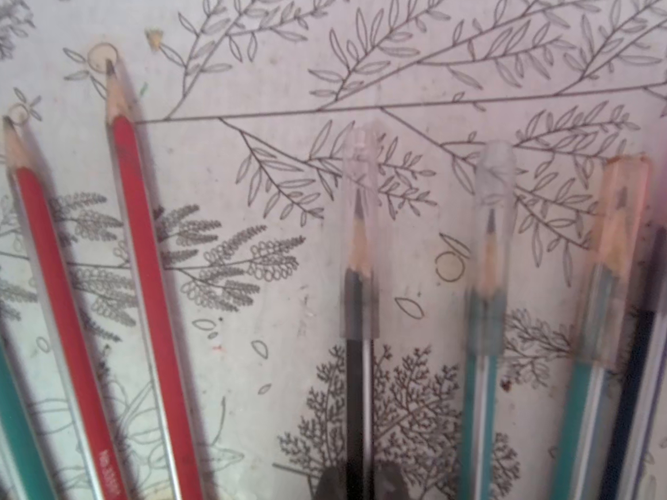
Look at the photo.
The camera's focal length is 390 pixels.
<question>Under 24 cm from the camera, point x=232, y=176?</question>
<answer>yep</answer>
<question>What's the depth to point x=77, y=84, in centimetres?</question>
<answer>11.3 cm</answer>
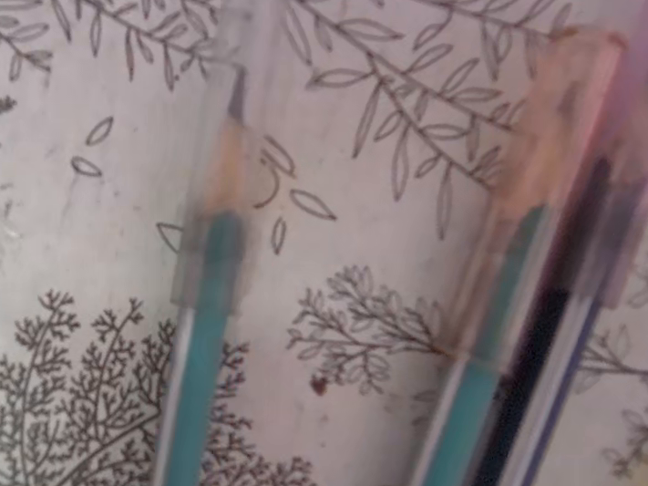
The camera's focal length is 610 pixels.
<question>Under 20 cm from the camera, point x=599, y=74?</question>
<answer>yep</answer>
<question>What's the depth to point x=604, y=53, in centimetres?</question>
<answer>10.9 cm</answer>
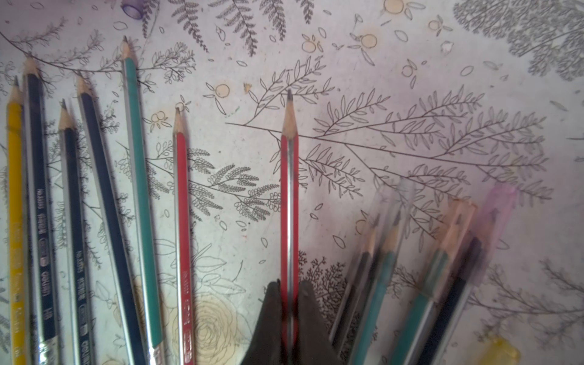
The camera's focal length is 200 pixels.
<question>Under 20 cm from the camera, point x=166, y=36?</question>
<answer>yep</answer>
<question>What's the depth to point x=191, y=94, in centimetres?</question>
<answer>12.4 cm</answer>
